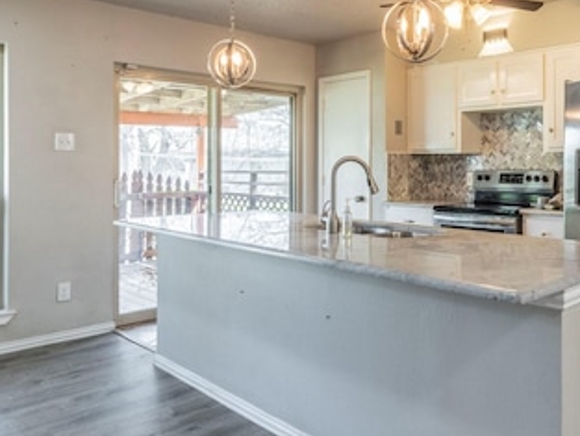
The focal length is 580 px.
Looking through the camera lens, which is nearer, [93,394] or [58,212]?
[93,394]

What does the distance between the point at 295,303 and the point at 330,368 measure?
1.10 feet

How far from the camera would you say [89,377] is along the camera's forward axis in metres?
3.75

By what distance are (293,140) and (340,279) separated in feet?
11.4

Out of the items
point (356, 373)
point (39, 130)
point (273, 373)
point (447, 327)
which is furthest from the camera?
point (39, 130)

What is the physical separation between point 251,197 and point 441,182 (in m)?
1.78

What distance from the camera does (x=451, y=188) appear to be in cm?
509

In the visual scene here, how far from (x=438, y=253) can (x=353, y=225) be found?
0.97 meters

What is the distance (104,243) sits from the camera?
184 inches

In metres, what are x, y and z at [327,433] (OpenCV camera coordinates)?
(0.18, 0.90, 2.53)

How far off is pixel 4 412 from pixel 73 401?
30 centimetres

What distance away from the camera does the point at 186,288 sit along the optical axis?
3547 millimetres

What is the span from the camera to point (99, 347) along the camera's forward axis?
171 inches

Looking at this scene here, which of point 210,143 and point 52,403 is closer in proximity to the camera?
point 52,403

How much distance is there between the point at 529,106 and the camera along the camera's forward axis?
4017mm

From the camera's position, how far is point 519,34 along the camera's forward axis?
400 centimetres

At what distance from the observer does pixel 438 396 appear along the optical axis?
201 cm

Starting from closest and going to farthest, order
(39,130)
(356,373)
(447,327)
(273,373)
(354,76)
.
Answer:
(447,327)
(356,373)
(273,373)
(39,130)
(354,76)

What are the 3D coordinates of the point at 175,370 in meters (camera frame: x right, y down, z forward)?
(-0.63, 0.87, 3.67)

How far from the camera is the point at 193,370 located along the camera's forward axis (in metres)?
3.50

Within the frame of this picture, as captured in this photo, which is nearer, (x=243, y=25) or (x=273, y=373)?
(x=273, y=373)

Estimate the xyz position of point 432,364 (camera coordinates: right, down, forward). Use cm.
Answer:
(51, 51, 202)

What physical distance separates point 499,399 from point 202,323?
1942mm
